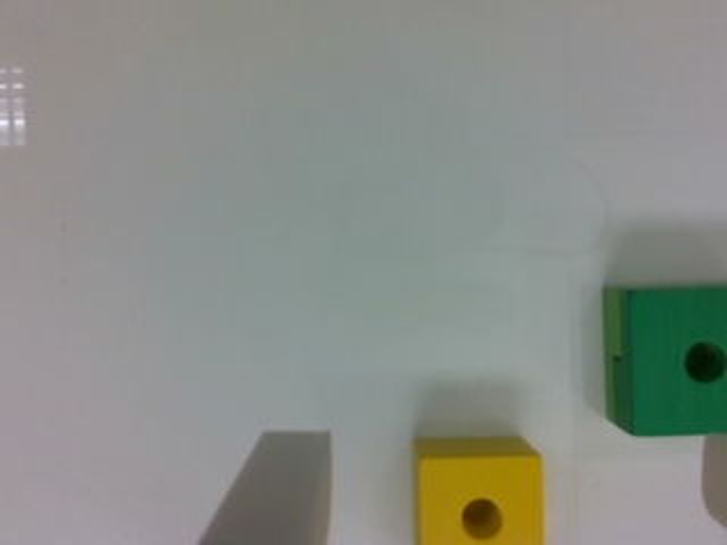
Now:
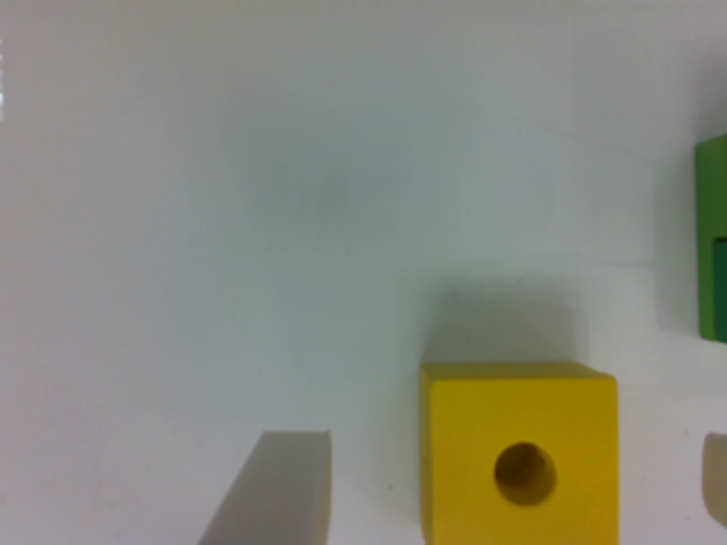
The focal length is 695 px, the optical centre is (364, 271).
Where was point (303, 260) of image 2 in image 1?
[340, 366]
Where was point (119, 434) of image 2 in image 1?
[234, 470]
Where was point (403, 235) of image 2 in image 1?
[398, 351]
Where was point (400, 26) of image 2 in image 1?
[395, 229]
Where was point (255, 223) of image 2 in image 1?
[312, 345]
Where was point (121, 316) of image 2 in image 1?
[235, 401]
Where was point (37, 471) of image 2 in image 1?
[187, 492]
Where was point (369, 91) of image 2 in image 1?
[377, 267]
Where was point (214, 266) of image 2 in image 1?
[288, 371]
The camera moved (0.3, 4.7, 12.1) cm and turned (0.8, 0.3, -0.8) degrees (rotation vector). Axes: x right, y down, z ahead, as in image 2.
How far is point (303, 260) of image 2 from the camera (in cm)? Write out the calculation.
Same point in image 1: (340, 366)
Lens distortion: small
Without the rotation = (340, 366) rotated by (-0.8, -0.3, 0.8) degrees = (335, 376)
Disparity in y = 376 - 260 = 116 px
Pixels from centre = 376 - 271 = 105 px
Depth = (focal length · move down - pixels from centre · move ahead) / disparity = (695 · 4.7 - 105 · 12.1) / 116 = (3266.5 - 1270.5) / 116 = 1996 / 116 = 17.2 cm
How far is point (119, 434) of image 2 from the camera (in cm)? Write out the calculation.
Same point in image 1: (234, 470)
Lens distortion: small
Without the rotation = (234, 470) rotated by (-0.8, -0.3, 0.8) degrees = (227, 479)
Disparity in x = 227 - 119 = 108 px
Pixels from centre = 227 - 364 = -137 px
Depth = (focal length · move right - pixels from centre · move ahead) / disparity = (695 · 0.3 - (-137) · 12.1) / 108 = (208.5 - (-1657.7)) / 108 = 1866.2 / 108 = 17.3 cm
